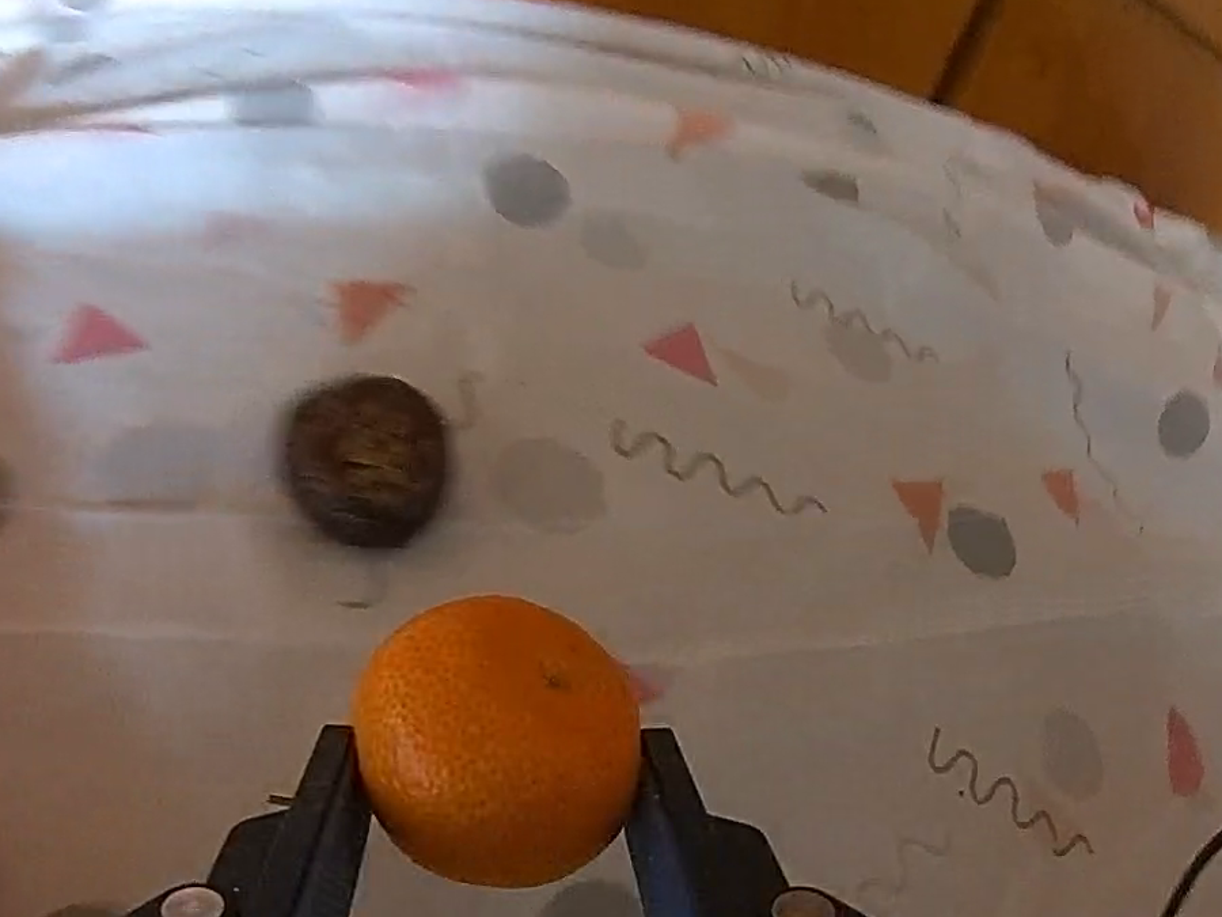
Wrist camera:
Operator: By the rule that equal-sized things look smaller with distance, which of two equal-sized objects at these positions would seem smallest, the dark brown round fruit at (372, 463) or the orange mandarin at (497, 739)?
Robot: The dark brown round fruit
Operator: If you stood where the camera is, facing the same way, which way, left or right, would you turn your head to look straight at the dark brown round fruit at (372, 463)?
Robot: Left
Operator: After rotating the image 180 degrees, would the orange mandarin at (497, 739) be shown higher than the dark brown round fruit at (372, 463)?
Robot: Yes
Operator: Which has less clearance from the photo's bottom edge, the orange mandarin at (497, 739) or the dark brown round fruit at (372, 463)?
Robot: The orange mandarin
